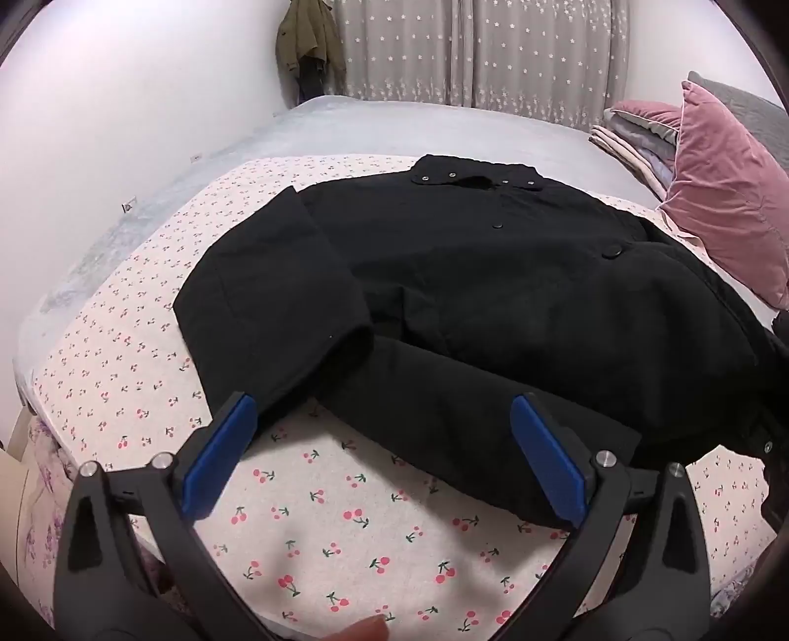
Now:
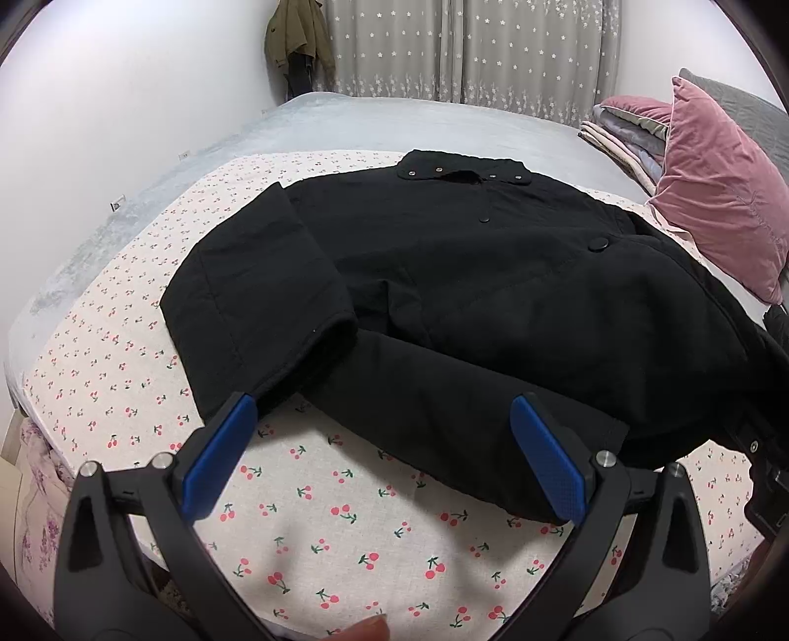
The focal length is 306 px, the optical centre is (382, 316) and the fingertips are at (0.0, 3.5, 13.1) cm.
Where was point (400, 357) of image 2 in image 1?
[416, 364]
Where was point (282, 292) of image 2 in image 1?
[299, 296]
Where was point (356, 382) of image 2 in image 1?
[374, 389]
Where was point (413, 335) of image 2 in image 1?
[430, 341]
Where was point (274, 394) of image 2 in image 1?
[290, 398]
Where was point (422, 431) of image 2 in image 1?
[437, 437]
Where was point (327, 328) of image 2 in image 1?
[344, 334]
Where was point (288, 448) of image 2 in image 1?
[302, 452]
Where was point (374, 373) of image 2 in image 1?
[392, 379]
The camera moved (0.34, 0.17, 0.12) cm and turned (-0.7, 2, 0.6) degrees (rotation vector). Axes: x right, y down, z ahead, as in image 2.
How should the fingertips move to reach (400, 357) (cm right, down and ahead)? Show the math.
Same point in image 1: (416, 364)
Lens distortion: small
Corrected for the turn = (416, 364) rotated by (0.7, -2, -0.6) degrees = (406, 360)
Shift in x = 406 − 400 = 6 px, too small to triangulate
Estimated depth ≈ 17.0 cm
Right of the camera = (x − centre x) × depth ÷ focal length = (400 − 382) × 17.0 ÷ 306 = 1.0 cm
Down from the camera = (y − centre y) × depth ÷ focal length = (357 − 316) × 17.0 ÷ 306 = 2.3 cm
From the fingertips = (right, down, depth) − fingertips = (1.0, 2.3, 17.0) − (0.0, 3.5, 13.1) = (1.0, -1.2, 3.9) cm
Is that point where the fingertips would close? no
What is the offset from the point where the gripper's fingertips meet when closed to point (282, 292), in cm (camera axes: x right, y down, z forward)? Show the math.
Same point in image 1: (299, 296)
Lens distortion: small
Corrected for the turn = (299, 296) rotated by (0.7, -2, -0.6) degrees = (287, 293)
Shift in x = 287 − 282 = 5 px, too small to triangulate
Estimated depth ≈ 22.6 cm
Right of the camera ≈ -7.7 cm
Down from the camera ≈ -1.8 cm
From the fingertips = (right, down, depth) − fingertips = (-7.7, -1.8, 22.6) − (0.0, 3.5, 13.1) = (-7.7, -5.3, 9.5) cm
Is that point where the fingertips would close? no
